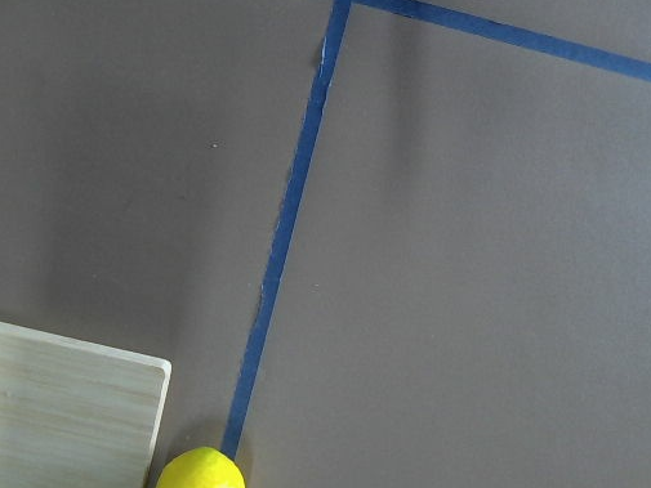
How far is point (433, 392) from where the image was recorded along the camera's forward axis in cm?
36.8

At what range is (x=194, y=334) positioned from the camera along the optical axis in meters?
0.357

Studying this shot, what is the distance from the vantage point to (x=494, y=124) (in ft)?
1.161

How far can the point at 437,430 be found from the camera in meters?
0.370

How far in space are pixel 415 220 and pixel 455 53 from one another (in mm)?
101

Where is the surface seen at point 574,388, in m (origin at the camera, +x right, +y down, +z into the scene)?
(0.152, 0.089, 0.372)

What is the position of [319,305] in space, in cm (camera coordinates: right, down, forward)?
(-0.4, 3.7, 35.9)

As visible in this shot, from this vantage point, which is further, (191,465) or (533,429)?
(533,429)

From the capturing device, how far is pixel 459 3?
346mm

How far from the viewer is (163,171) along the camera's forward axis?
0.347 m

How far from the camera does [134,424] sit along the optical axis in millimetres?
351

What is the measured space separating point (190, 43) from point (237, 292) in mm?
149

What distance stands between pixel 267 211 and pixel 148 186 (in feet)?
0.234

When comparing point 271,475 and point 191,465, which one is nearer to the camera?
point 191,465

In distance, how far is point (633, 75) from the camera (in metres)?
0.355

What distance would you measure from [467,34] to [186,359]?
25.5cm

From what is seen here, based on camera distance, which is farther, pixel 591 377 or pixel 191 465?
pixel 591 377

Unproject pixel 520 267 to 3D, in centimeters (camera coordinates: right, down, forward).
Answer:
(11.7, 1.4, 36.3)

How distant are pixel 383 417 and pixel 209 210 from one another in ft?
0.539

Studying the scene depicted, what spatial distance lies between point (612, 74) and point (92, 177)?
1.027 ft

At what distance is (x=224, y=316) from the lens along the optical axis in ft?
1.170
